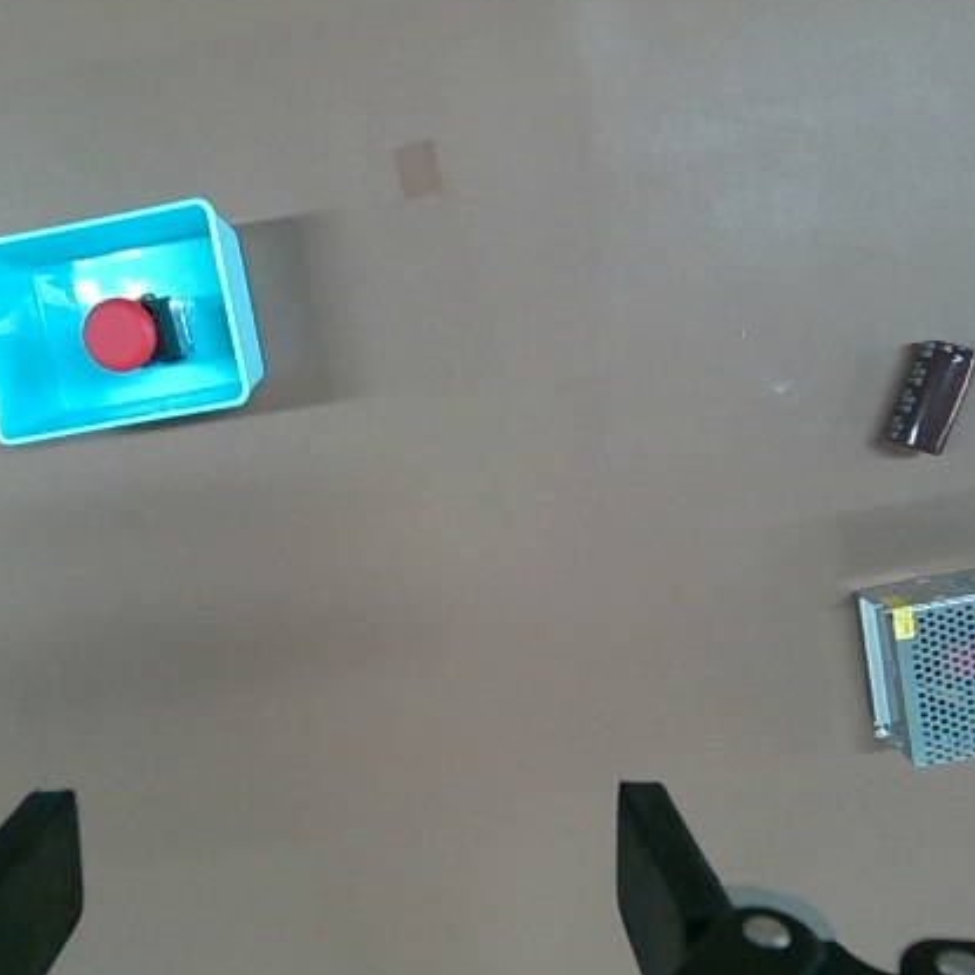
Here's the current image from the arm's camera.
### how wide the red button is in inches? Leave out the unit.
1.5

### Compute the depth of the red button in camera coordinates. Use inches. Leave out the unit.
18.5

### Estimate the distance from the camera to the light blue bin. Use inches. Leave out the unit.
21.3

